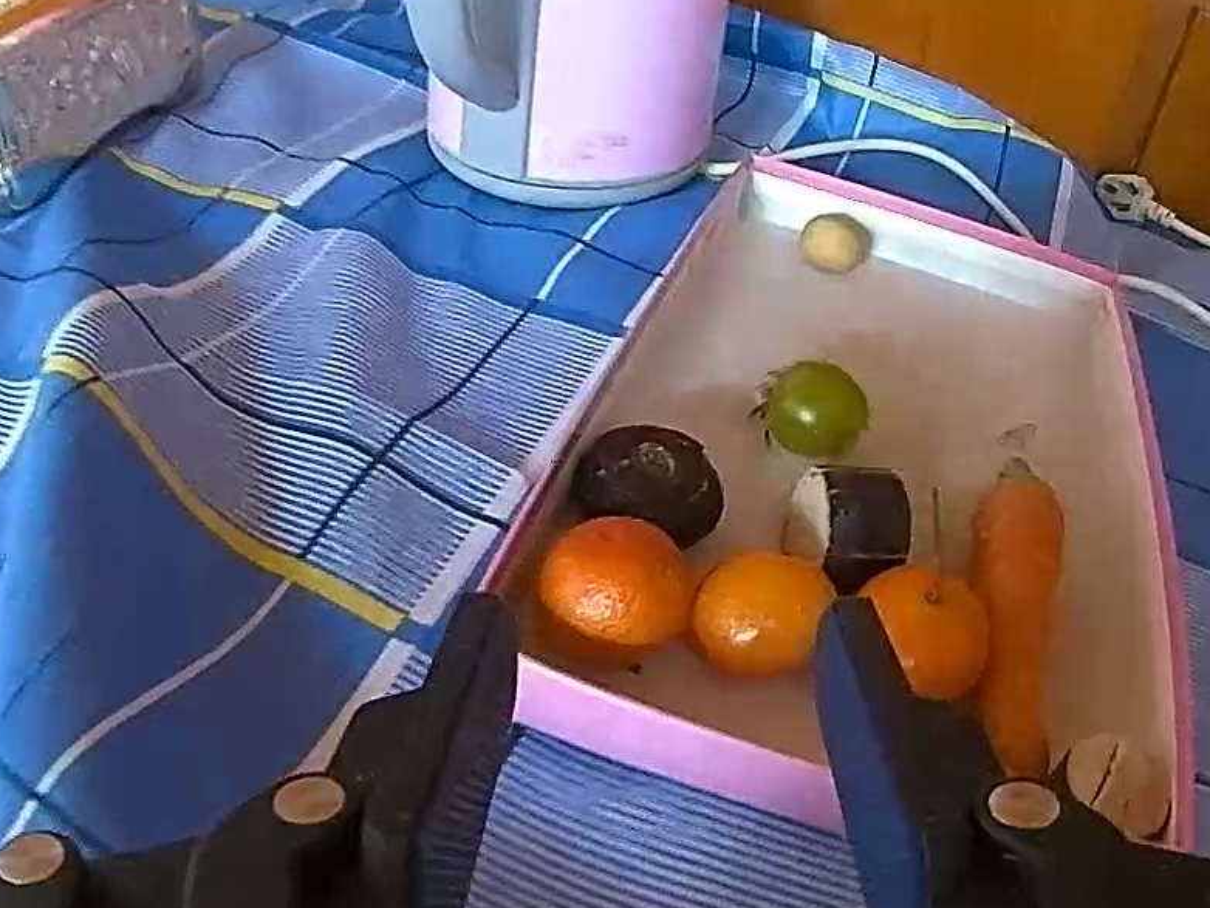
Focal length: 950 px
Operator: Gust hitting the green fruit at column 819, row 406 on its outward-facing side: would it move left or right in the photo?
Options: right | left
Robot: left
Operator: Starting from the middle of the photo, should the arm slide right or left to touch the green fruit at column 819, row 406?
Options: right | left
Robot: right
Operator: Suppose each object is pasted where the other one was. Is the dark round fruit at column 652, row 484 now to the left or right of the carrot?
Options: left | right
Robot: right
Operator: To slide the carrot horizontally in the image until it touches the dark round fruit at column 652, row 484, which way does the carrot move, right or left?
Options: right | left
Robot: left
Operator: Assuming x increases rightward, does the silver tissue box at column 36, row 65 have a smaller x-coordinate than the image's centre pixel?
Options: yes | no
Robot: yes
